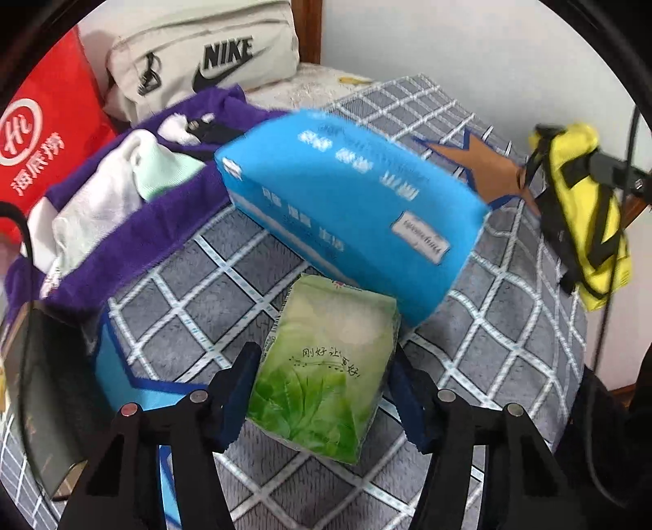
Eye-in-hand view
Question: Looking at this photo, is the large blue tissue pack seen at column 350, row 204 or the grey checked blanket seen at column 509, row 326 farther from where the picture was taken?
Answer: grey checked blanket

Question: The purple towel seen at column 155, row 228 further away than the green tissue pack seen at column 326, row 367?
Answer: yes

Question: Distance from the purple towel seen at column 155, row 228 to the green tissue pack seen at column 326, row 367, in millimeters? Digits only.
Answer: 143

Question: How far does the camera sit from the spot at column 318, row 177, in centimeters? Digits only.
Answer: 11.9

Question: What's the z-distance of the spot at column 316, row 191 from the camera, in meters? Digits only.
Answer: 0.117

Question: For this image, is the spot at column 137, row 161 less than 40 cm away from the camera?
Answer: yes

